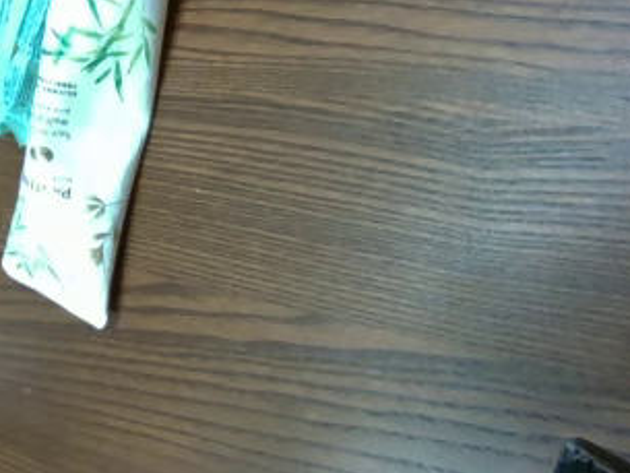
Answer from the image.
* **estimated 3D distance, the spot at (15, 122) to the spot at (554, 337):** 26.4 cm
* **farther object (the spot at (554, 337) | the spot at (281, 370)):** the spot at (281, 370)
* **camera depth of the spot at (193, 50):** 31.6 cm
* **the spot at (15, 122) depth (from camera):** 32.0 cm
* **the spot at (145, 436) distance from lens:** 33.8 cm
